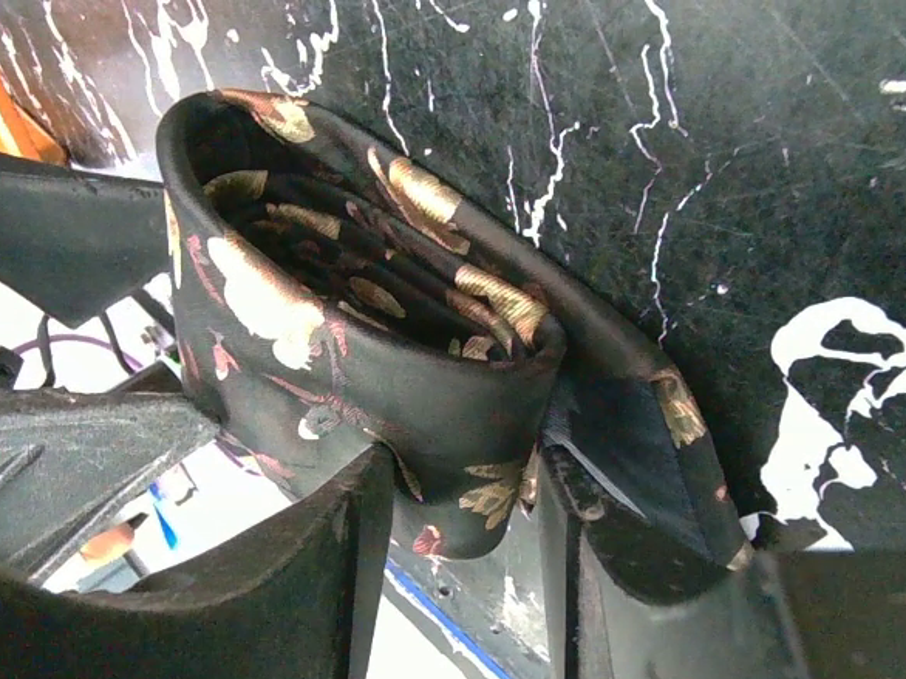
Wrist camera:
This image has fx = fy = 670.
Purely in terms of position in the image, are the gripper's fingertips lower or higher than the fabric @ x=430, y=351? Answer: Lower.
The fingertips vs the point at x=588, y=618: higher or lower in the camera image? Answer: Higher.
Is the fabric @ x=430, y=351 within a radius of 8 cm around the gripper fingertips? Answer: Yes.
